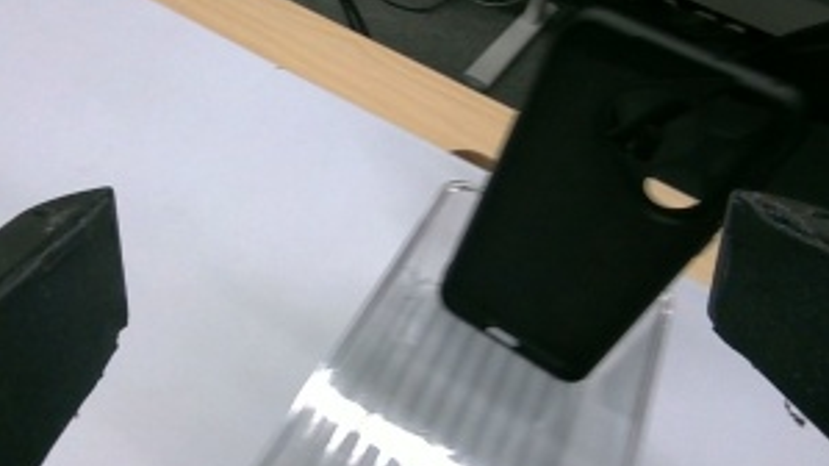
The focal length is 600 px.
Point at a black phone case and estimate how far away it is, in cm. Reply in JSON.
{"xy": [641, 112], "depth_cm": 18.9}
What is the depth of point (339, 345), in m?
0.281
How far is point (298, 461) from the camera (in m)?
0.244
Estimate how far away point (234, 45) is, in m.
0.421
